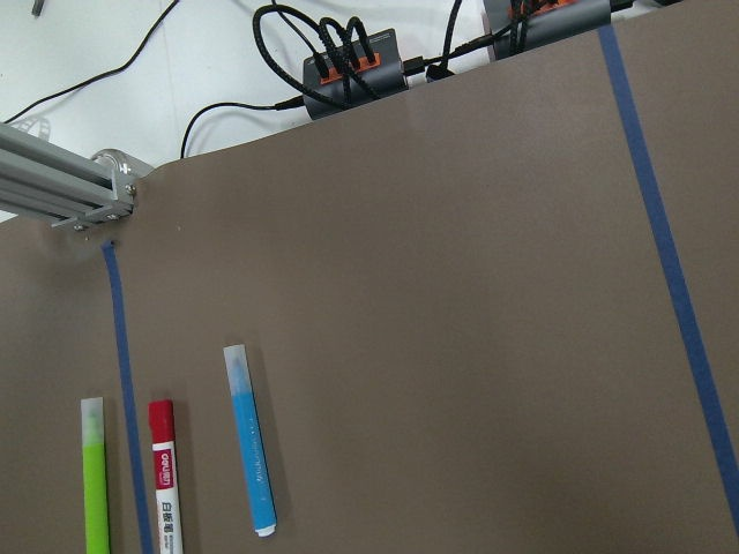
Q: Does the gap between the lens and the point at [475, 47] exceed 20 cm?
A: Yes.
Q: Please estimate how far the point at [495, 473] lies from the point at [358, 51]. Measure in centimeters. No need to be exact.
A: The distance is about 38 cm.
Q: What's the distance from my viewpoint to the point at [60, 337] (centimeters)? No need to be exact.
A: Around 45 cm.
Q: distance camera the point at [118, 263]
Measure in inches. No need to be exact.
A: Roughly 17 in from the viewpoint.
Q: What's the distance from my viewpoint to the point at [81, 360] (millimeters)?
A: Its depth is about 437 mm.
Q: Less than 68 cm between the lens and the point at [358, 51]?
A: Yes.
